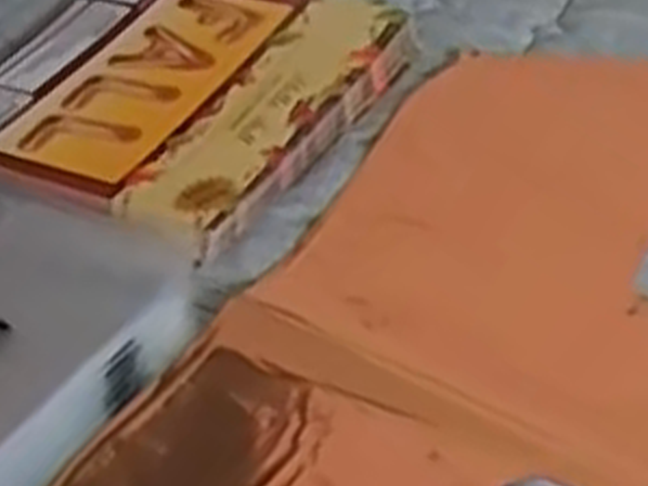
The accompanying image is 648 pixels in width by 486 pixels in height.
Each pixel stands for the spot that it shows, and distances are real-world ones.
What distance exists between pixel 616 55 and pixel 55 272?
303 mm

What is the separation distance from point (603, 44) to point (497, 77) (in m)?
0.07

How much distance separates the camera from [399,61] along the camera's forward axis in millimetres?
665

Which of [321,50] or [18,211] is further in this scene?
[321,50]

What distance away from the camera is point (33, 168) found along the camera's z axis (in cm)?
58.9

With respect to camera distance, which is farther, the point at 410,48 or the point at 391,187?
the point at 410,48

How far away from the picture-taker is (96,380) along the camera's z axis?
0.48 m

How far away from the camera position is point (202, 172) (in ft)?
1.90

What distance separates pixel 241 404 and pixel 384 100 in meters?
0.21

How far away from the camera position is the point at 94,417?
0.47 m

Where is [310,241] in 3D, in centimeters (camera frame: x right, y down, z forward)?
(-0.6, 0.0, 56.1)

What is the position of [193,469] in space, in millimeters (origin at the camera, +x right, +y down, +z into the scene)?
(-44, 76, 448)

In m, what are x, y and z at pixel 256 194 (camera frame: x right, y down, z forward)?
(-0.029, -0.021, 0.573)

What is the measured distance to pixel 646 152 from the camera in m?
0.59

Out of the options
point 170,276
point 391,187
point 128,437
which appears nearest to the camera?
point 128,437

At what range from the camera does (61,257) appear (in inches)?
21.06

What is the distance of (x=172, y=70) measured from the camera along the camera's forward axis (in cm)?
65.1

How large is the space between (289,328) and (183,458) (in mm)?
83

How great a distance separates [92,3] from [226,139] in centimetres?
15.4

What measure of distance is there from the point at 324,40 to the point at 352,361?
0.698 feet

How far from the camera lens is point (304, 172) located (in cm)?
59.5

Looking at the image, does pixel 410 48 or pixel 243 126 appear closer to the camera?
pixel 243 126

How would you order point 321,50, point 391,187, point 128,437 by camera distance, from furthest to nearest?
point 321,50
point 391,187
point 128,437
